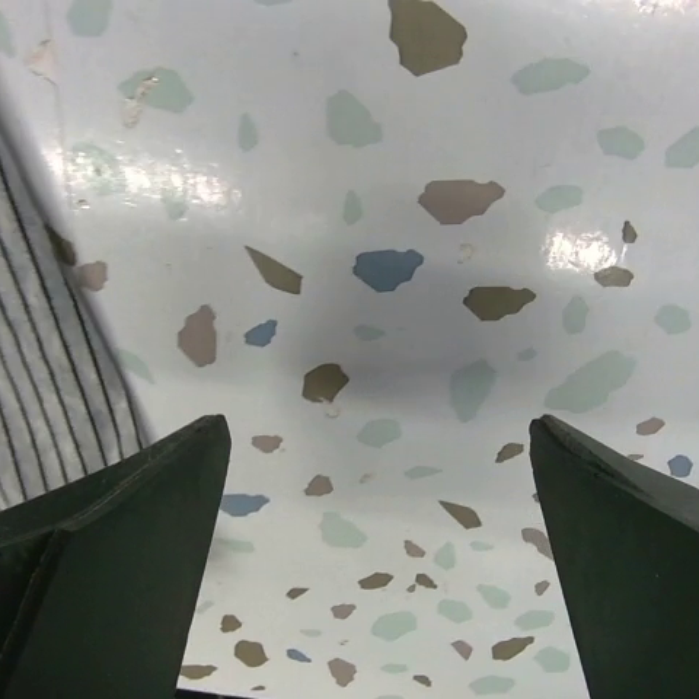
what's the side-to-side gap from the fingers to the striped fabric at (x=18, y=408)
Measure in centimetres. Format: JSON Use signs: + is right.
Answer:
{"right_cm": -11.8}
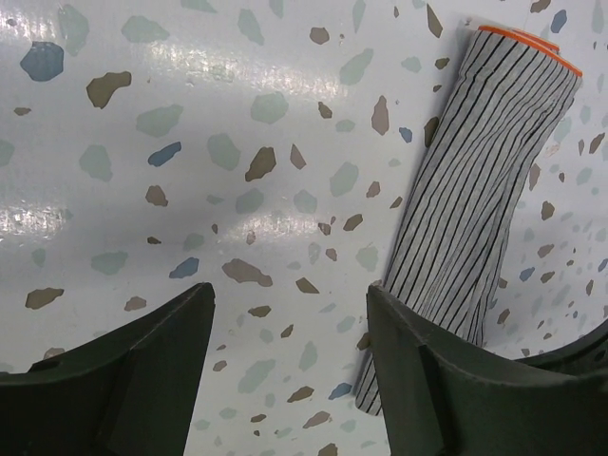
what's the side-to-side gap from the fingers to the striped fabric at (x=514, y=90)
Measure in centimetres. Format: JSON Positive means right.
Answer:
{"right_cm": 13.9}
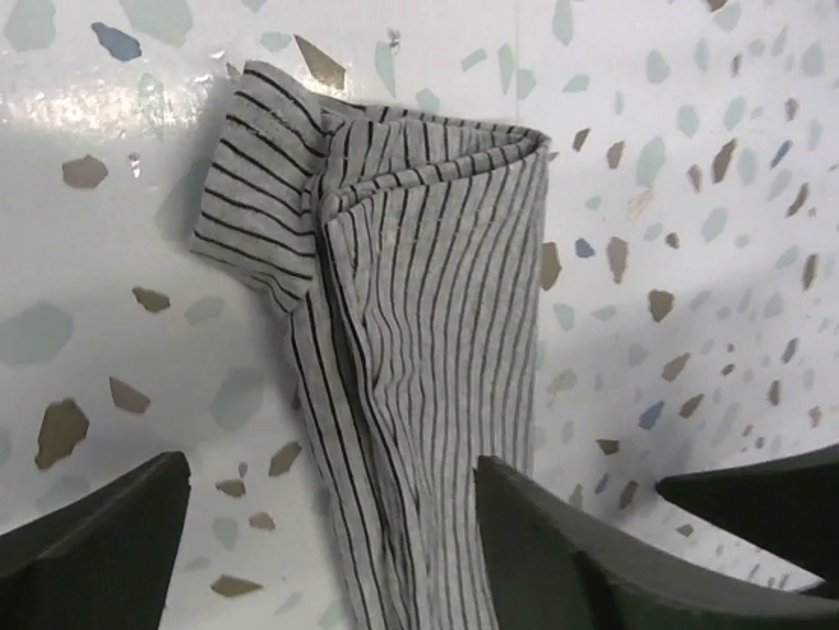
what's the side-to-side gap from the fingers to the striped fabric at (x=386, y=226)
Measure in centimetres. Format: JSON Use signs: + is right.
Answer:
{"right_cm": 1.5}
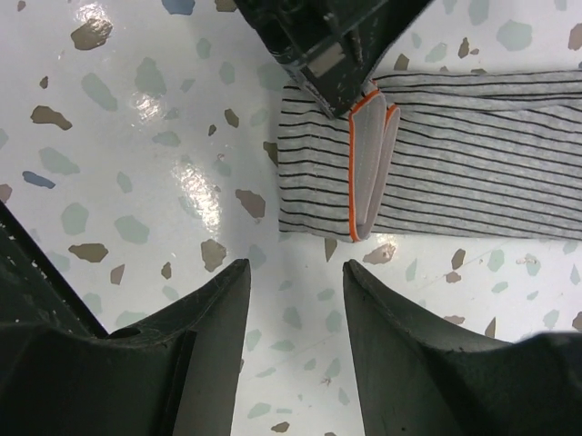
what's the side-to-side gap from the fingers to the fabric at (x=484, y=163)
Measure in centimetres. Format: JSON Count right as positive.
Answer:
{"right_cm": 11.3}
